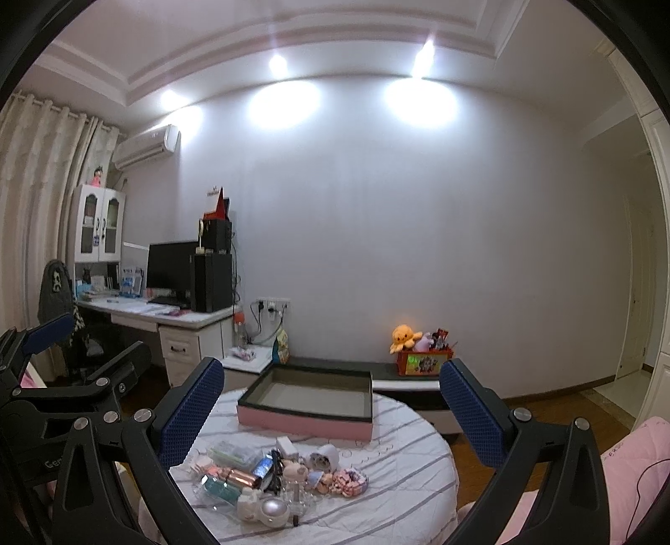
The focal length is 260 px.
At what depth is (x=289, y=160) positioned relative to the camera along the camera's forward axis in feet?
5.280

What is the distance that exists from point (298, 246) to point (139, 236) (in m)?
1.545

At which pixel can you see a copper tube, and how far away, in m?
(240,478), 0.269 m

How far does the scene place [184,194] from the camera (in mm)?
1742

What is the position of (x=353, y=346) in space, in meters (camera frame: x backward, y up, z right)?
(-1.640, -0.379, 0.151)

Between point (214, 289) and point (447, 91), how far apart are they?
2.218 m

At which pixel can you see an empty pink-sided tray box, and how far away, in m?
(307, 400), 0.586 m

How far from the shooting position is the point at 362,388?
642mm

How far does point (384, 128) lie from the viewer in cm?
151.0

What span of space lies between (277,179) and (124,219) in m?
1.663

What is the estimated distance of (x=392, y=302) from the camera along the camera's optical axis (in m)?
1.584

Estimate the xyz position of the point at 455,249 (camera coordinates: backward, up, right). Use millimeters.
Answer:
(-1506, 244, 804)

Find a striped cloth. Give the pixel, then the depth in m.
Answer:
[411, 469], 0.338 m

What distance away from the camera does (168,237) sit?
5.857 ft

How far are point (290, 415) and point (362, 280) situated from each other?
1218 mm

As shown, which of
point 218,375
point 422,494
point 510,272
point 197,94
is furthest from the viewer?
point 197,94

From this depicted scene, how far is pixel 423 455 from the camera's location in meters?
0.369

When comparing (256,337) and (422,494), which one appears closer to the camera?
(422,494)

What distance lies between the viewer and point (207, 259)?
54.69 inches

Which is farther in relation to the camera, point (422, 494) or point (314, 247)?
point (314, 247)

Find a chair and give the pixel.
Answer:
(63, 302)

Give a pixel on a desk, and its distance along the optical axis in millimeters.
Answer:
(197, 318), 1269 millimeters
